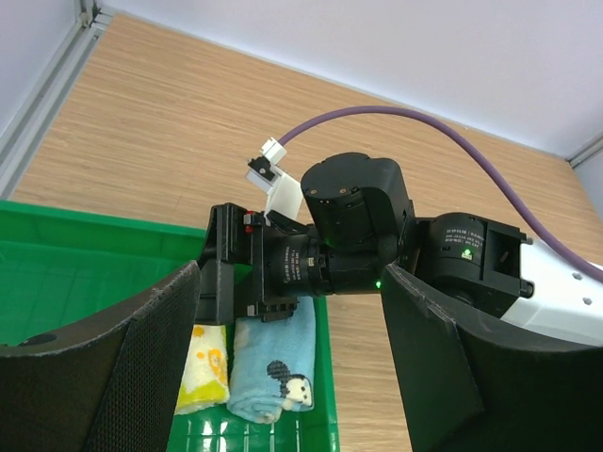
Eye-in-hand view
Pixel (x=538, y=341) or pixel (x=378, y=358): which one is nearer the camera? Pixel (x=538, y=341)
Farther one, pixel (x=15, y=93) or pixel (x=295, y=327)? Pixel (x=15, y=93)
Please report the distance between the lens and pixel (x=298, y=412). Give it in centimetres. Approximately 38.8 cm
Relative to the camera, is pixel (x=148, y=132) farther off than pixel (x=472, y=75)? No
Estimate the distance that separates pixel (x=538, y=341) and pixel (x=378, y=358). Give it in centimetres. Approximately 42.6 cm
Determine the distance from pixel (x=472, y=75) to pixel (x=298, y=412). Give it in centimetres. Approximately 75.1 cm
Tell me how far it is between pixel (x=15, y=93) and pixel (x=148, y=132). Give it in centimetres. Approximately 17.3 cm
